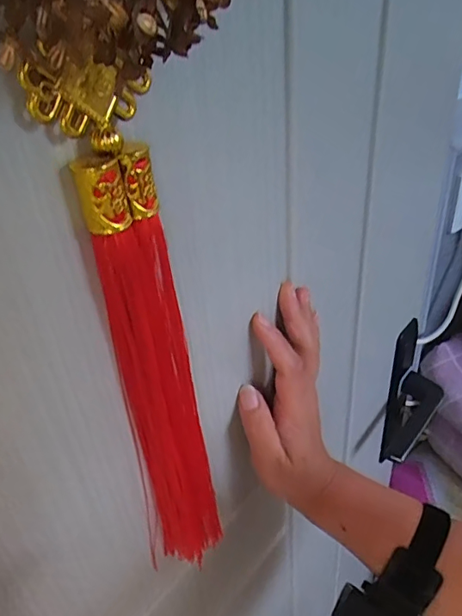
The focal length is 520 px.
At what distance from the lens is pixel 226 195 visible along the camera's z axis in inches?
16.82

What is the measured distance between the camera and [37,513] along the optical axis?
24.2 centimetres

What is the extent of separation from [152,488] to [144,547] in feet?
0.153

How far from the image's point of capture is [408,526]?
36.3 cm

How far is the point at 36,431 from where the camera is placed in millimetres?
226

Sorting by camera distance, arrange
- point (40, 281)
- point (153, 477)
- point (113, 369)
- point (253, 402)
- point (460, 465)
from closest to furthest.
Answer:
point (40, 281) → point (113, 369) → point (153, 477) → point (253, 402) → point (460, 465)

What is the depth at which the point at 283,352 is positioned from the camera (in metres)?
0.334

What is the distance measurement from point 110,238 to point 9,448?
0.323 feet

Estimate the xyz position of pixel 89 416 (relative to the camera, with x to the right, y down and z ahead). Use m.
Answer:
(-0.069, 0.053, 0.250)

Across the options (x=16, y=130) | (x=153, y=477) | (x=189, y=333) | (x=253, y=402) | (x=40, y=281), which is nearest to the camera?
(x=16, y=130)

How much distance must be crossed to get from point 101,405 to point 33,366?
0.050m

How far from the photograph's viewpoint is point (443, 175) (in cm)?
68.1

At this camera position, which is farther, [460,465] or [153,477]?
[460,465]

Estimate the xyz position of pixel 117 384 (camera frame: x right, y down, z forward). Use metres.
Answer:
(-0.056, 0.038, 0.254)

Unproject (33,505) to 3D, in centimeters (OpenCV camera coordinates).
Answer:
(-9.1, 9.2, 23.8)

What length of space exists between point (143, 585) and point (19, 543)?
128 millimetres

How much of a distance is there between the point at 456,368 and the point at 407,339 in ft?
0.869

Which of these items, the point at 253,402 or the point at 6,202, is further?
the point at 253,402

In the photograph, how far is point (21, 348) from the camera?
0.679ft

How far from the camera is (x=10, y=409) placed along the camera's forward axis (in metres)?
0.211

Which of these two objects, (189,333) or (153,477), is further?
(189,333)

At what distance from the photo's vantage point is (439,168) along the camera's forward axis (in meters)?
0.681

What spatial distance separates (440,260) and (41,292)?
2.309 feet
